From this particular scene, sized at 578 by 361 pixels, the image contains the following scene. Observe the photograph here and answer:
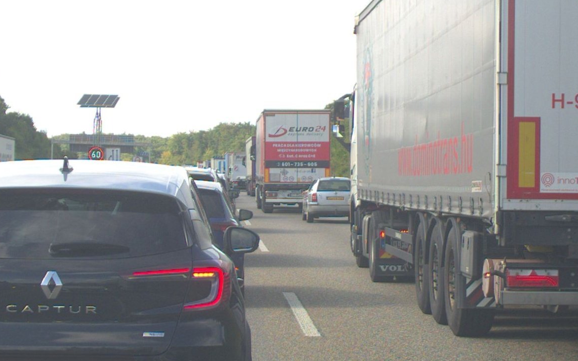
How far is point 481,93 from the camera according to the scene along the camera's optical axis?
13.1 meters

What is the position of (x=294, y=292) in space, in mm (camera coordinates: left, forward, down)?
(-74, 21572, 1409)

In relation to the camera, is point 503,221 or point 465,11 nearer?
point 503,221

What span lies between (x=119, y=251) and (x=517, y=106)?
5.78m

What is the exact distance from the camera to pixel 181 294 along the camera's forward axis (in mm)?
7367

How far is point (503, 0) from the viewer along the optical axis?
12.6 m

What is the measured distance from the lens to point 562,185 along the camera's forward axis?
41.8 ft

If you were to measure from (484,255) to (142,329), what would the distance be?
24.8 ft

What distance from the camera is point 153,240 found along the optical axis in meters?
7.74

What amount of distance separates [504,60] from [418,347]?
314 centimetres

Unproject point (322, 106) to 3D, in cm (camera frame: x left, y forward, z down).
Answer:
(-126, 6445, -280)

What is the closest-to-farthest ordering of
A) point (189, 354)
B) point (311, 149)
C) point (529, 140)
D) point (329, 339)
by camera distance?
point (189, 354), point (529, 140), point (329, 339), point (311, 149)

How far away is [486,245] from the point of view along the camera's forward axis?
1460 centimetres

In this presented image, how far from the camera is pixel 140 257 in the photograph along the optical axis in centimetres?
727

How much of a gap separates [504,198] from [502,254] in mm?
435

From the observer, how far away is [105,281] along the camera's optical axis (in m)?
7.31

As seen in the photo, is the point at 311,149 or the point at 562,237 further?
the point at 311,149

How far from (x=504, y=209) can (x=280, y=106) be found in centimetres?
5111

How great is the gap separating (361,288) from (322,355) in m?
8.74

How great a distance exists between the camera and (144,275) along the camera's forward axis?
7.29 meters

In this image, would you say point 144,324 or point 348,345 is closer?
point 144,324

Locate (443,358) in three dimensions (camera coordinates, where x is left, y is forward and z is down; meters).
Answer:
(-1.27, 14.06, 1.45)

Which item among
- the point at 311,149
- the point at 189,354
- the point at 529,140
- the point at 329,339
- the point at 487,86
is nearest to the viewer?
the point at 189,354
